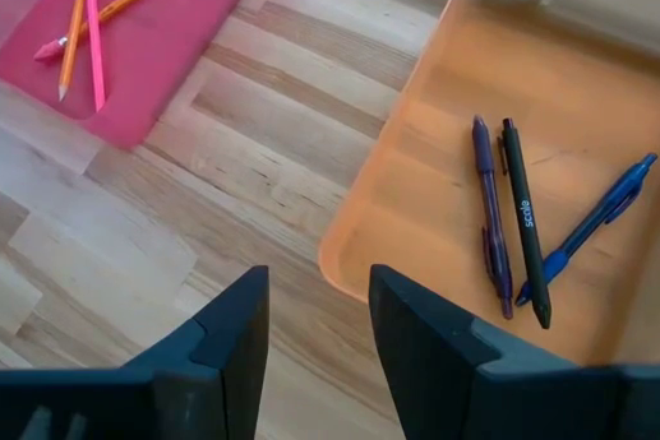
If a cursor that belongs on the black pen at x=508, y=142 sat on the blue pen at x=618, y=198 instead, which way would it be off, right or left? right
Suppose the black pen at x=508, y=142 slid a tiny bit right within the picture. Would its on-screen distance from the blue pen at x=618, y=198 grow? no
